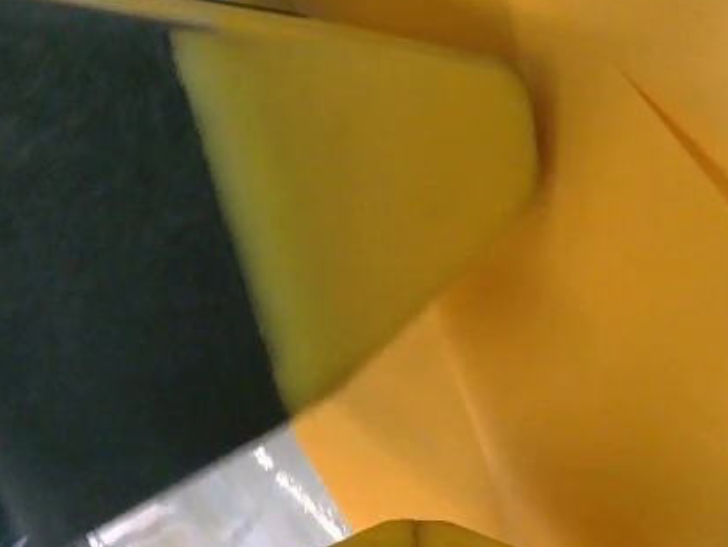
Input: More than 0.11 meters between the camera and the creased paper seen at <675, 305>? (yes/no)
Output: No
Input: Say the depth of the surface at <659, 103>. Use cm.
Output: 6.9 centimeters
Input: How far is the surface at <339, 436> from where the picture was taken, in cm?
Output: 13.0 centimeters
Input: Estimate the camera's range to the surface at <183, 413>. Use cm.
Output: 6.3 centimeters
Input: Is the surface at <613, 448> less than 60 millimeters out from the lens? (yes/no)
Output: No
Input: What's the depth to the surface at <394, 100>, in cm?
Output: 6.3 centimeters
